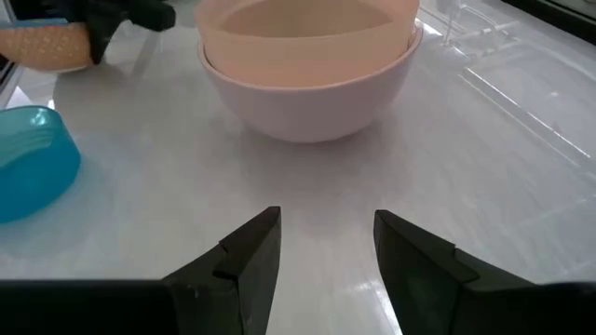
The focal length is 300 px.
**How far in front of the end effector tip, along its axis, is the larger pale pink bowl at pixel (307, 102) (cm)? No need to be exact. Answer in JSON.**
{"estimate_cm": 11}

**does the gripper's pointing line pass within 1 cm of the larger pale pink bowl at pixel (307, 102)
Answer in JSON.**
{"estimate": false}

